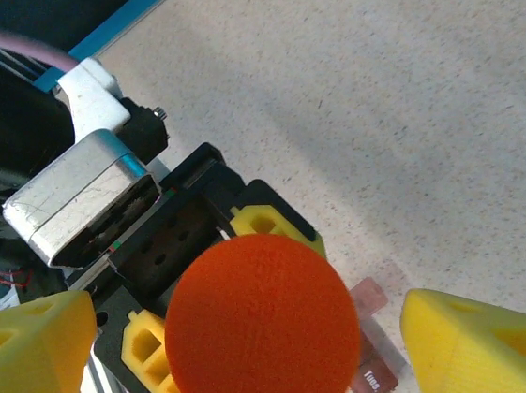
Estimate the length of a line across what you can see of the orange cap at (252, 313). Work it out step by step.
Real span ≈ 4.6 cm
Edges: (167, 313), (355, 313)
Apparent span = 355 - 167 = 188 px
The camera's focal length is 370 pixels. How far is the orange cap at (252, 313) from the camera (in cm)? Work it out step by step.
Depth = focal length · real span / apparent span = 370 · 4.6 / 188 = 9.1 cm
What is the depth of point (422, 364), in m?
0.08
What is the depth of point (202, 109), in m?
0.52
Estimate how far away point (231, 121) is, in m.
0.49
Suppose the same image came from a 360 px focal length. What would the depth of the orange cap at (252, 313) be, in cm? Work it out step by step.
Depth = focal length · real span / apparent span = 360 · 4.6 / 188 = 8.8 cm
